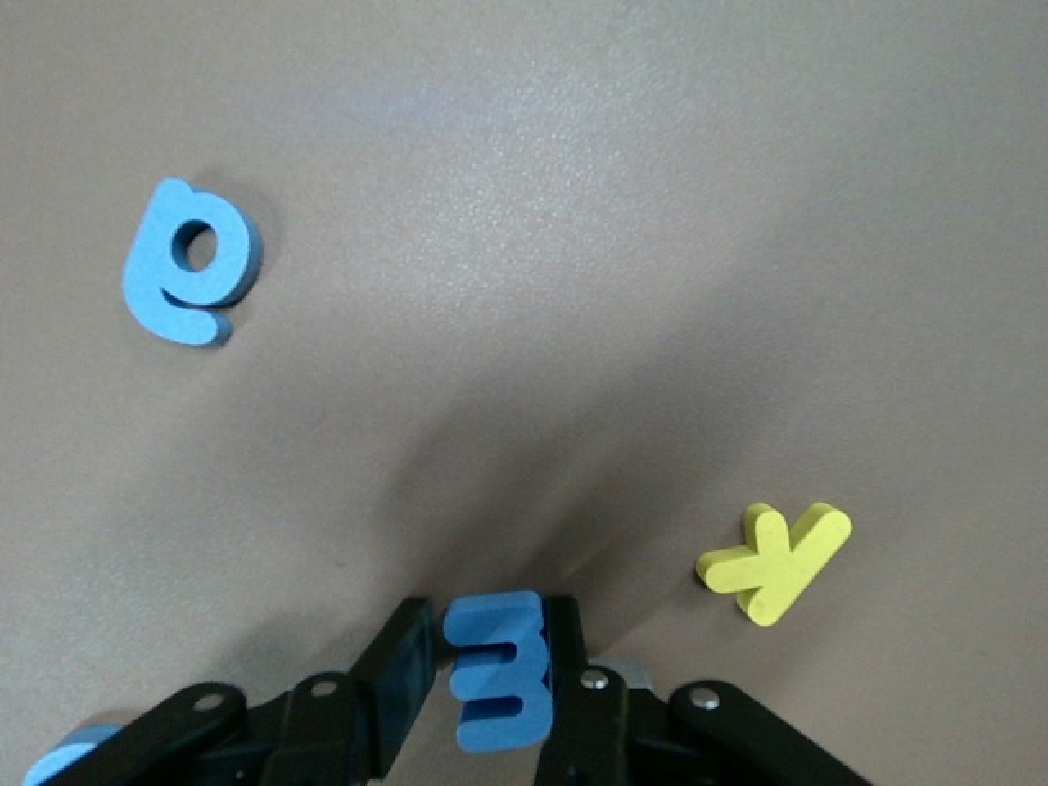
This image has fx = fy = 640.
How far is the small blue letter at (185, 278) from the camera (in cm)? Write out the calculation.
Physical size: about 3.2 cm
Opposite edges: (162, 336), (220, 196)
Size in the image = sqrt((220 - 162)^2 + (336 - 196)^2) = 152 px
Depth = focal length * physical size / size in the image = 640 * 3.2 / 152 = 13.5 cm
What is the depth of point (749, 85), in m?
0.142
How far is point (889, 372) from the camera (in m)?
0.152
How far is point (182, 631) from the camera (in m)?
0.150
